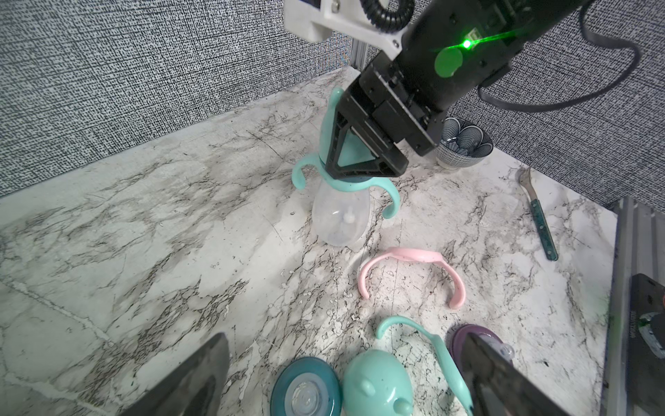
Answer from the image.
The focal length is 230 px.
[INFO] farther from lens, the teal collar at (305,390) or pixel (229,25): Pixel (229,25)
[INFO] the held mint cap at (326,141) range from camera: 211 millimetres
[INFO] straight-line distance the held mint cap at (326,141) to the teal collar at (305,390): 210 millimetres
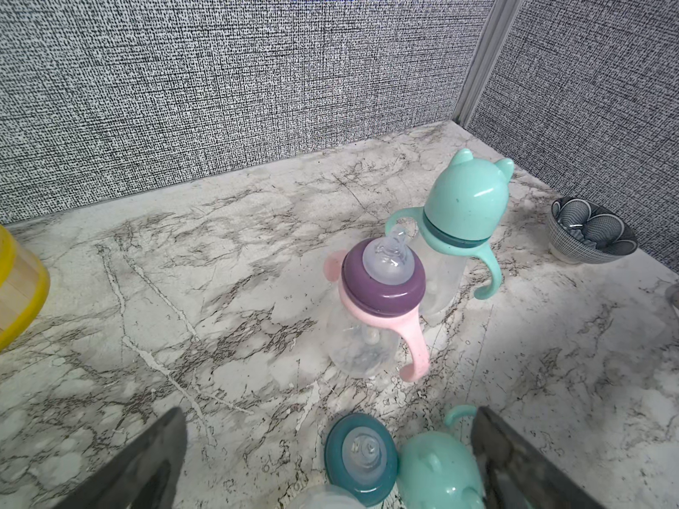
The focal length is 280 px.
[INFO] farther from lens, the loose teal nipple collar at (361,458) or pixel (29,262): Pixel (29,262)
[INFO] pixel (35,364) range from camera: 260 millimetres
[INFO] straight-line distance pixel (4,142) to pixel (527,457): 566 millimetres
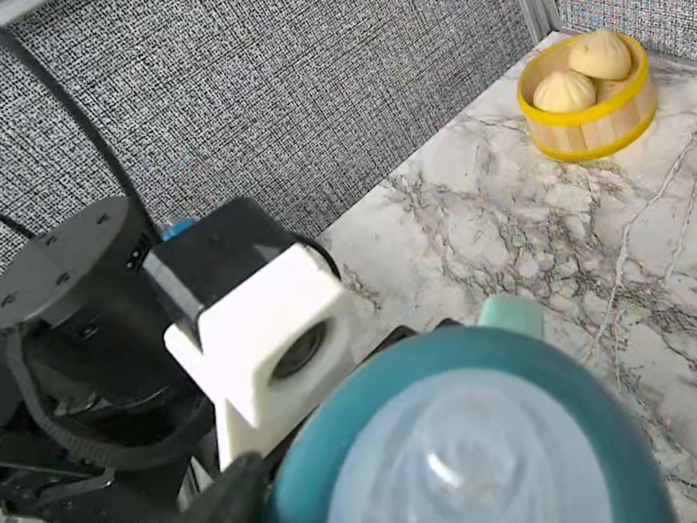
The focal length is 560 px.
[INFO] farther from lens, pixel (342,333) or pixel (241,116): Pixel (241,116)
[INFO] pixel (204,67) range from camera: 716 millimetres
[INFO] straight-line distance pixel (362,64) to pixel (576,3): 358 millimetres
